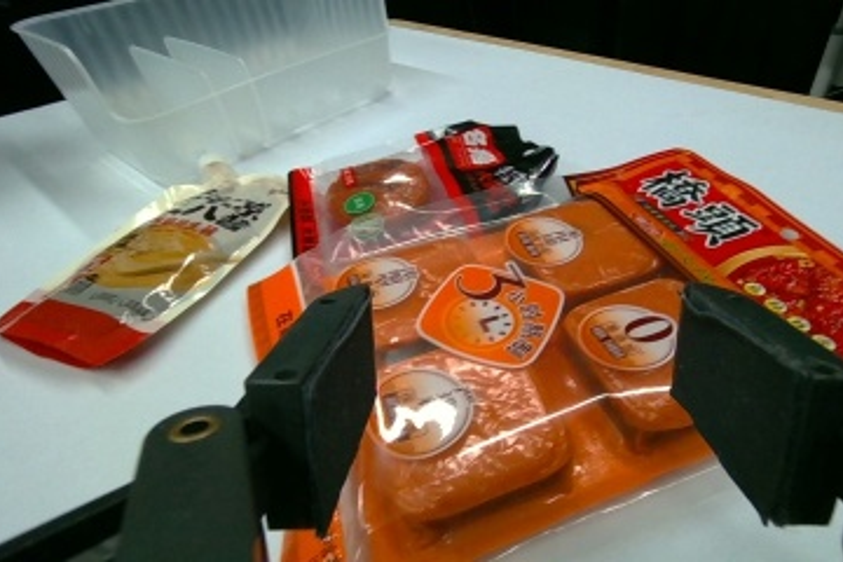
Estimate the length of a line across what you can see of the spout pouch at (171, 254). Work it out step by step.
Physical span ≈ 15.7 cm
Opposite edges: (38, 354), (276, 176)
Apparent span = sqrt((276 - 38)^2 + (354 - 176)^2) = 297 px
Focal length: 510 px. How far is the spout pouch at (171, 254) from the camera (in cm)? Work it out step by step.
Distance from the camera = focal length * physical span / apparent span = 510 * 15.7 / 297 = 27.0 cm
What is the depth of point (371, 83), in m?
0.427
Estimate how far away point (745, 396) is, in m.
0.075
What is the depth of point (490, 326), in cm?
19.4
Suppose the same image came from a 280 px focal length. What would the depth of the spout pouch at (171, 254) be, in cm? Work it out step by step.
Distance from the camera = focal length * physical span / apparent span = 280 * 15.7 / 297 = 14.8 cm
